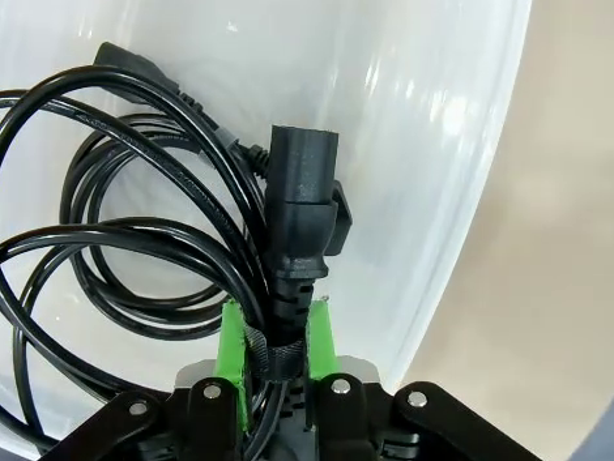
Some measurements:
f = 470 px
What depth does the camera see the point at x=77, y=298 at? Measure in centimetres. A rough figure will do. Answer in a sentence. The camera is 27 cm from the point at x=77, y=298.
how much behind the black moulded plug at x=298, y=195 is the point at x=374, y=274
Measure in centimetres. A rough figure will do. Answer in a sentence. The point at x=374, y=274 is 18 cm farther back.
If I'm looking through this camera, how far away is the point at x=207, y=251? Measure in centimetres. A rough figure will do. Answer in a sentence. I'd say 14 cm.
